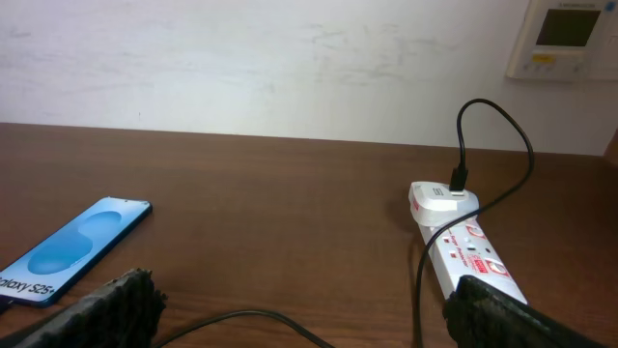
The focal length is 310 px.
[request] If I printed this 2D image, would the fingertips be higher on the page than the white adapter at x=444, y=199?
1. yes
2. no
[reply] 2.
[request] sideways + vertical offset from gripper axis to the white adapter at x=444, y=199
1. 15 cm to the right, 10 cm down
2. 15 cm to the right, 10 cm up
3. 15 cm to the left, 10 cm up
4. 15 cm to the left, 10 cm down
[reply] 1.
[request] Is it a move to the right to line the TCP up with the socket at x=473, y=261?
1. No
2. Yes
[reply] 2.
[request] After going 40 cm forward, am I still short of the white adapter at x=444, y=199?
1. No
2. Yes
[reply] 1.
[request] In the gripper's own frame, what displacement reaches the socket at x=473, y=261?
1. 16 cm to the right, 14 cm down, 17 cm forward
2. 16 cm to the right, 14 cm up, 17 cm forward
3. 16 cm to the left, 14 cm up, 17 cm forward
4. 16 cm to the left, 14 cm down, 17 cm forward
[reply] 1.
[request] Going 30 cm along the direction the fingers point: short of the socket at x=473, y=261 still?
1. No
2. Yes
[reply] 1.
